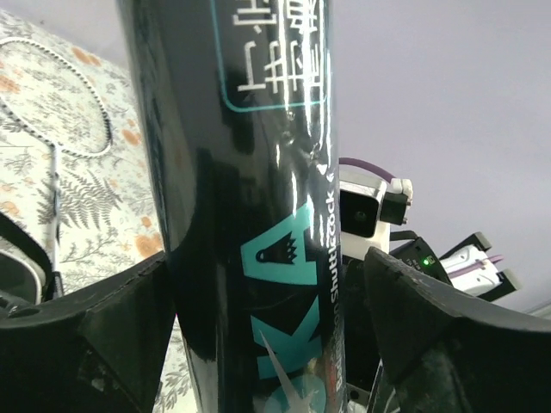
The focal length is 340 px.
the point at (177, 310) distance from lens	4.6 inches
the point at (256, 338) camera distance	3.9 inches
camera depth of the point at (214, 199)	3.5 inches
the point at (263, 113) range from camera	3.3 inches
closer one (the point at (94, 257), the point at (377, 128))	the point at (94, 257)
